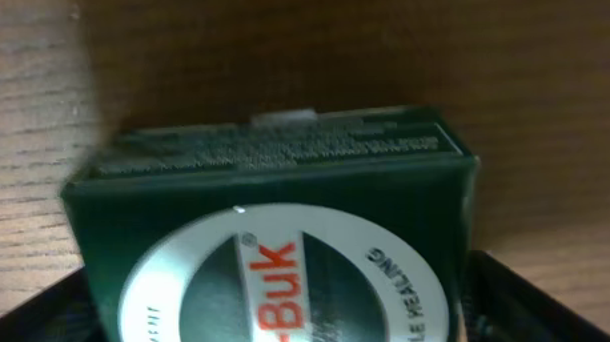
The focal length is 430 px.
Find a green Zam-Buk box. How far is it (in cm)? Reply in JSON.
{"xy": [272, 232], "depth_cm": 6.3}
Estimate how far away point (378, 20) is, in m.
0.08
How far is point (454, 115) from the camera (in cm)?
8.6
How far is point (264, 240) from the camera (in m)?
0.06
